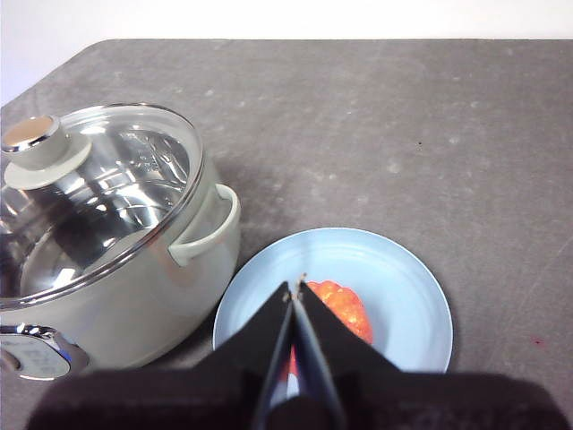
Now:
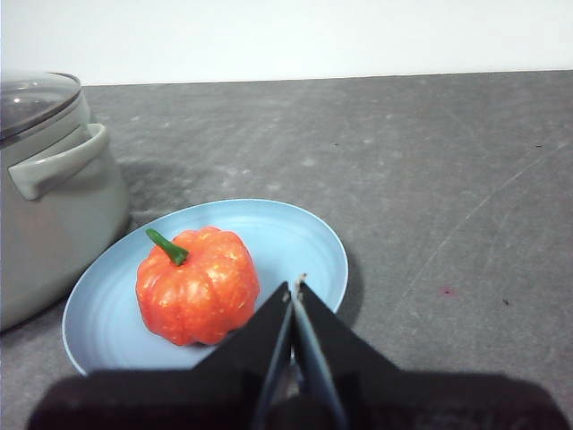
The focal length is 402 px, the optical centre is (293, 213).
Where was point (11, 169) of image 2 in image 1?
[170, 248]
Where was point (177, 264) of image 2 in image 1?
hidden
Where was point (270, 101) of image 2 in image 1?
[343, 74]
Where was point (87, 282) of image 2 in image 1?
[222, 314]
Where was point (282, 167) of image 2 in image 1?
[368, 173]
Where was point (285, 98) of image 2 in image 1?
[358, 69]
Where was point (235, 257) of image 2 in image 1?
[358, 320]
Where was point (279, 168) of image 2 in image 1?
[365, 174]
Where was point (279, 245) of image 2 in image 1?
[378, 276]
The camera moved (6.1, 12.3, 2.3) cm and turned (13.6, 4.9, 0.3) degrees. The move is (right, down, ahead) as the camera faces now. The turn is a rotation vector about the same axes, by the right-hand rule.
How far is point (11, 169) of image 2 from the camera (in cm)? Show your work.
In image 1: (170, 248)
Lens distortion: small
Without the rotation = (170, 248) rotated by (-13.6, -4.9, -0.3) degrees = (124, 352)
Parallax in y = 352 - 169 = 183 px
Pixels from centre = 352 - 213 = 139 px
Depth = (focal length * move down - pixels from centre * move ahead) / parallax = (402 * 12.3 - 139 * 2.3) / 183 = (4944.6 - 319.7) / 183 = 4624.9 / 183 = 25.3 cm
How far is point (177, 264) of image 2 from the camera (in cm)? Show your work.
In image 1: hidden, so can't triangulate
Depth ~ 25.6 cm
